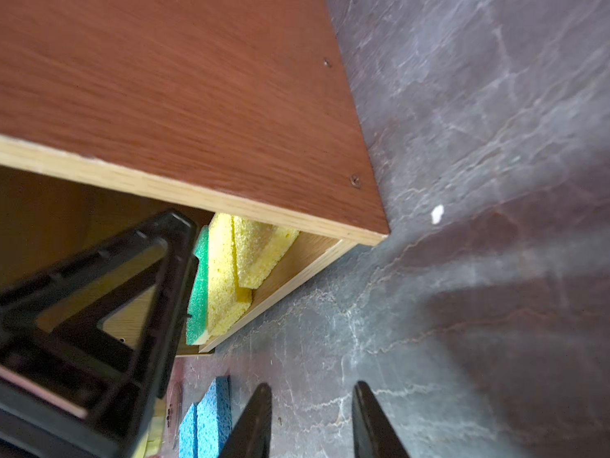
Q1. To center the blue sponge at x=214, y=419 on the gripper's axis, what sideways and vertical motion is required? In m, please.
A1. The move is 0.090 m to the left and 0.187 m down.

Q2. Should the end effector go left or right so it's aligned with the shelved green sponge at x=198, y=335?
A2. I'd say left.

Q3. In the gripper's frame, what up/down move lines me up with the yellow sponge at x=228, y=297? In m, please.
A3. The up/down offset of the yellow sponge at x=228, y=297 from the tool axis, in the gripper frame, is 0.055 m down.

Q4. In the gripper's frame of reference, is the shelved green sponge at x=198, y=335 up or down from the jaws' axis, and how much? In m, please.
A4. The gripper's vertical error to the shelved green sponge at x=198, y=335, expressed in its own frame, is 0.130 m down.

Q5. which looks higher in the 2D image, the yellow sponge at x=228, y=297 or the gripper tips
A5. The yellow sponge at x=228, y=297 is higher in the 2D image.

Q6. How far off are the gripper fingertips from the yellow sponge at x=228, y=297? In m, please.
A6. 0.149 m away.

